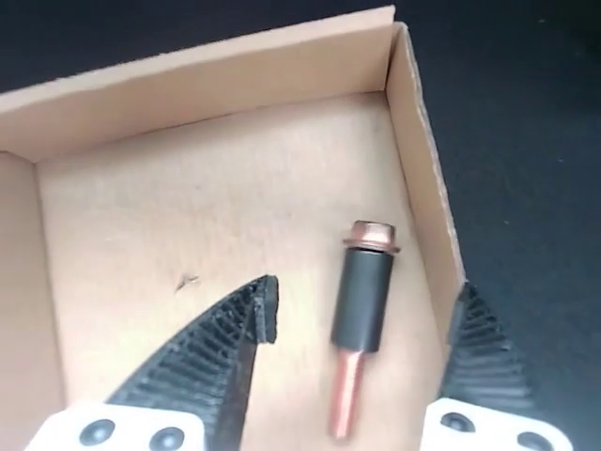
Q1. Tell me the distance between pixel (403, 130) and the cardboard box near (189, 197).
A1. Approx. 9 cm

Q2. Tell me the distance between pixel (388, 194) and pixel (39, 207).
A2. Approx. 15 cm

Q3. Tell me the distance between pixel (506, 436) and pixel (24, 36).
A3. Approx. 25 cm

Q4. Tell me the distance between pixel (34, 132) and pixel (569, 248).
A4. Approx. 21 cm

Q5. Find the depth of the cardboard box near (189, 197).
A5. Approx. 18 cm

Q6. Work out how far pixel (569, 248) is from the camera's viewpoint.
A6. Approx. 16 cm

